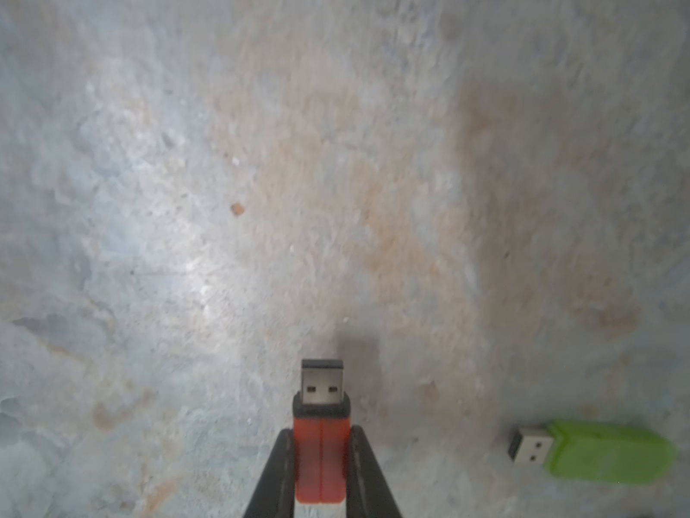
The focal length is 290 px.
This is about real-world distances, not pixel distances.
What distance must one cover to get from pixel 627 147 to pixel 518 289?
4.5 cm

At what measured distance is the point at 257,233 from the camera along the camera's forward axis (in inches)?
3.49

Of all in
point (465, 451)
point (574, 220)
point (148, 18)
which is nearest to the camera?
point (148, 18)

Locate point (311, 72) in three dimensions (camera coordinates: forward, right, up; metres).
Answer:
(0.079, -0.009, 0.046)

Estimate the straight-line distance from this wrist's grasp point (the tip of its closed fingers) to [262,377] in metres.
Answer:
0.03

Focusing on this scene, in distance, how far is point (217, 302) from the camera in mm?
94

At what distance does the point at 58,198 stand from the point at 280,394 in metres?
0.09

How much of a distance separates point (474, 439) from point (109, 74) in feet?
0.54

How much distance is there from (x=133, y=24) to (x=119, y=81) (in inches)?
0.53

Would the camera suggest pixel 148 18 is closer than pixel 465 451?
Yes

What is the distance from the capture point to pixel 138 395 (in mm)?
101

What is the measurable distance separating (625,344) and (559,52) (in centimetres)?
9.1

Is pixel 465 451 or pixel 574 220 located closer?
pixel 574 220

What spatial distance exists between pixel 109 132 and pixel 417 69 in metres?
0.09

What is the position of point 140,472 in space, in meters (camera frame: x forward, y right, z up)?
(0.111, -0.087, -0.084)

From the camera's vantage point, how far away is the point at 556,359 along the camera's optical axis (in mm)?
108

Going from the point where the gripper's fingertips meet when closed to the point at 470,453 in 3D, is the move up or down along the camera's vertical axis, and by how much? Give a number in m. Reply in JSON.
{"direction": "down", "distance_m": 0.018}

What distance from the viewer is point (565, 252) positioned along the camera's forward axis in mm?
97

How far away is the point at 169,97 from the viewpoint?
0.08 meters

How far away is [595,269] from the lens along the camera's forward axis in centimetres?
10.0

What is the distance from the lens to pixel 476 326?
0.337 ft

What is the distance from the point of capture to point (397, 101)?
0.270 ft

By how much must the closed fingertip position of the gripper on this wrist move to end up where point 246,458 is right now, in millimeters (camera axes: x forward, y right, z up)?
(20, -33, -21)

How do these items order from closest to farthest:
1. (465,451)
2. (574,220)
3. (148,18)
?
(148,18) → (574,220) → (465,451)

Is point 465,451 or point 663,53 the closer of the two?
point 663,53

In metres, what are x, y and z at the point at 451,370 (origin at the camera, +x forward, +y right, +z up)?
(0.107, 0.038, -0.038)

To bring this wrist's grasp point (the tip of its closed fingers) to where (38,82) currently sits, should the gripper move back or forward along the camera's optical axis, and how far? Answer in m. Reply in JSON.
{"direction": "back", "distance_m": 0.019}
